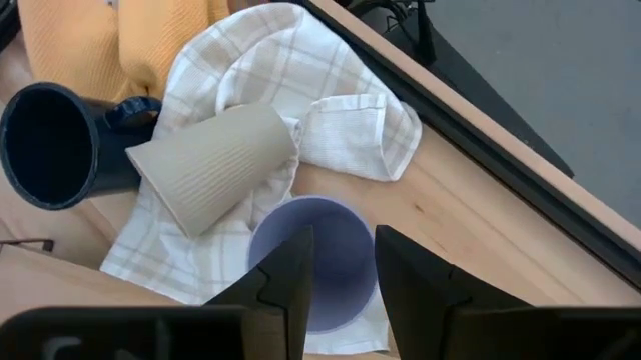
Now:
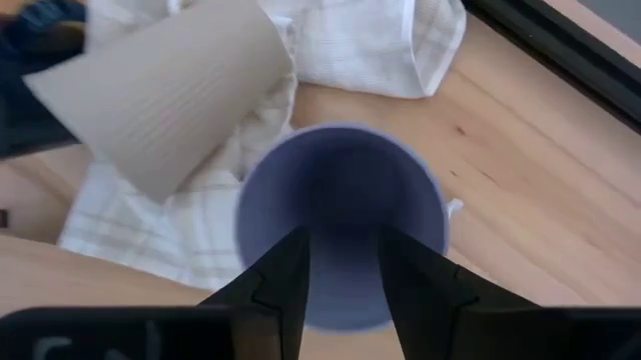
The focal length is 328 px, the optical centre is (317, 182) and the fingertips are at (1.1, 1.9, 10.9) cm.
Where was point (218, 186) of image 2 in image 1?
[234, 232]
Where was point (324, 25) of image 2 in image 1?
[321, 125]
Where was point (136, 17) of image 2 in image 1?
[193, 112]
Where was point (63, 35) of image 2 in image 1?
[143, 120]
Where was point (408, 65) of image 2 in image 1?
[378, 158]
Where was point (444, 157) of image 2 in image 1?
[405, 227]
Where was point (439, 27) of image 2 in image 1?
[402, 133]
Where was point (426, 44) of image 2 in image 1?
[393, 144]
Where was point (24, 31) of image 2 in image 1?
[119, 115]
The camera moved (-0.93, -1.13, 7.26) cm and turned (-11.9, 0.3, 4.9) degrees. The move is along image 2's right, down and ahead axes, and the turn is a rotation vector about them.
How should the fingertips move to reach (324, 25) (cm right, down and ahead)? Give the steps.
In image 1: (321, 125)
Lens distortion: small
Without the rotation = (321, 125) rotated by (11.9, -0.3, -4.9) degrees = (311, 51)
Disparity in y = 51 - 25 = 26 px
Pixels from centre = 51 - 182 = -131 px
Depth = (focal length * move down - pixels from centre * move ahead) / disparity = (328 * (-1.13) - (-131) * 7.26) / 26 = (-370.64 - (-951.06)) / 26 = 580.42 / 26 = 22.3 cm
Right of the camera = (x - centre x) * depth / focal length = (324 - 317) * 22.3 / 328 = 0.5 cm
Down from the camera = (y - centre y) * depth / focal length = (25 - 182) * 22.3 / 328 = -10.7 cm
From the fingertips = (right, down, depth) - fingertips = (0.5, -10.7, 22.3) - (1.1, 1.9, 10.9) = (-0.6, -12.6, 11.4) cm
Would closing now pinch that exact spot? no
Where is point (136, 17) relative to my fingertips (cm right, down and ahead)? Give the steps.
In image 1: (193, 112)
Lens distortion: small
Without the rotation = (193, 112) rotated by (11.9, -0.3, -4.9) degrees = (174, 48)
Disparity in x = 174 - 136 = 38 px
Pixels from centre = 174 - 317 = -143 px
Depth = (focal length * move right - pixels from centre * move ahead) / disparity = (328 * (-0.93) - (-143) * 7.26) / 38 = (-305.04 - (-1038.18)) / 38 = 733.14 / 38 = 19.3 cm
Right of the camera: about -10.8 cm
Down from the camera: about -9.9 cm
From the fingertips = (right, down, depth) - fingertips = (-10.8, -9.9, 19.3) - (1.1, 1.9, 10.9) = (-11.9, -11.8, 8.4) cm
Would closing now pinch that exact spot? no
